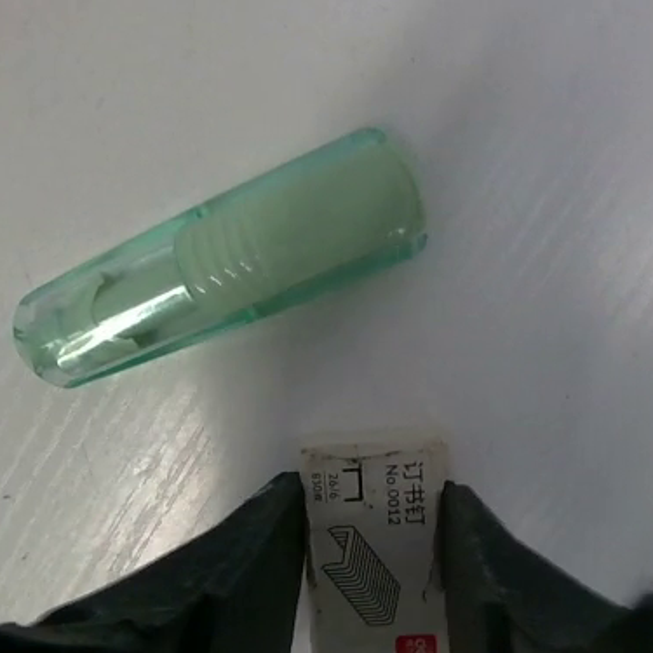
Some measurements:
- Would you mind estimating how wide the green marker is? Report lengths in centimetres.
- approx. 2.4 cm
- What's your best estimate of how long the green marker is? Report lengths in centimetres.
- approx. 8.6 cm
